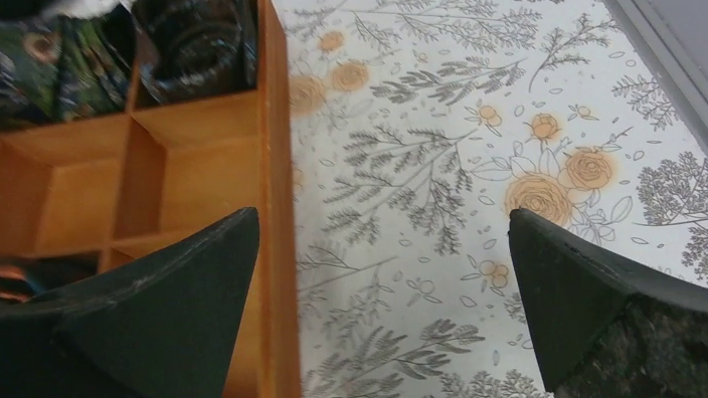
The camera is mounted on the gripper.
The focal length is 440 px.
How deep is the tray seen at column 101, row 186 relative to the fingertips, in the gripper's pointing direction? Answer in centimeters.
I'd say 9.5 centimeters.
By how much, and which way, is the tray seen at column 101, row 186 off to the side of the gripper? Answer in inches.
7.7 inches to the left, more or less.
